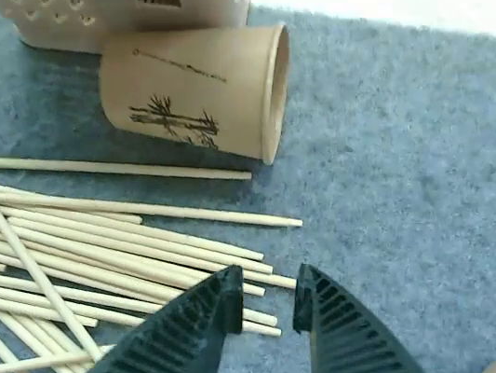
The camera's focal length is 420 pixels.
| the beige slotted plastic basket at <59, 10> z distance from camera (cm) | 22.5 |
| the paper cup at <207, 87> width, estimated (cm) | 5.5 |
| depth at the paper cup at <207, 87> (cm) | 19.7 |
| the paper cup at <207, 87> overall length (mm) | 99 |
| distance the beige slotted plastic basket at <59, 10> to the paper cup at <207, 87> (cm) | 10.0 |
